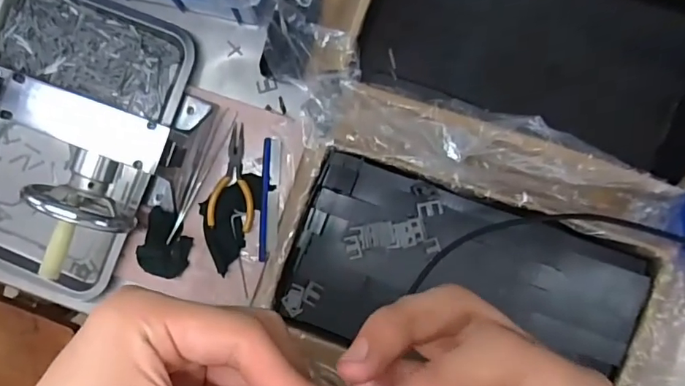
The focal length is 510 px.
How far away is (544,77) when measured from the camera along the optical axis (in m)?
0.610

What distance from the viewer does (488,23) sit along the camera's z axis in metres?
0.622

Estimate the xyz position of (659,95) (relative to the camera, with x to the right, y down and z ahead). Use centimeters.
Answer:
(34.2, -10.7, 62.3)

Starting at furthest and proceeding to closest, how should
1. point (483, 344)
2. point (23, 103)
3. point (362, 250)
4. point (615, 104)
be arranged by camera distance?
point (615, 104) → point (362, 250) → point (23, 103) → point (483, 344)

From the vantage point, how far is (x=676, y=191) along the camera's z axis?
0.565m

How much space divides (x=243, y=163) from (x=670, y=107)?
0.481 meters

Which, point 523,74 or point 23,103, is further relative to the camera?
point 523,74

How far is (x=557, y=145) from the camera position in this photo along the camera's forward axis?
1.781 ft

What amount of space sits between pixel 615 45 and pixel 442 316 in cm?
52.3

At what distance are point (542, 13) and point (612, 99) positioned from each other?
120mm

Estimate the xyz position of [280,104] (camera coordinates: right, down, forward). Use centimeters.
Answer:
(-7.8, -10.6, 60.8)

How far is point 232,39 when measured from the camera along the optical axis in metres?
0.605

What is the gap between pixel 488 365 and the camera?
0.171 meters

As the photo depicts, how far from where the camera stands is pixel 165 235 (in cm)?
57.7

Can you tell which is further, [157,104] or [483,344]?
[157,104]

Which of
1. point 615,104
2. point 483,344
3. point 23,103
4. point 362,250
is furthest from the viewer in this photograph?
point 615,104

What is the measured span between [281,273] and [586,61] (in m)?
0.407

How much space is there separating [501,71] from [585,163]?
141 mm

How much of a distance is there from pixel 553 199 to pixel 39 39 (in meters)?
0.610

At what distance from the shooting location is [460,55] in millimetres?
623

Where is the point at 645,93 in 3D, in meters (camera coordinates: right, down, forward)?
(0.323, -0.107, 0.614)

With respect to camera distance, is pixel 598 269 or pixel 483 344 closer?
pixel 483 344

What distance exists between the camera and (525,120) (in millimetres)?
561
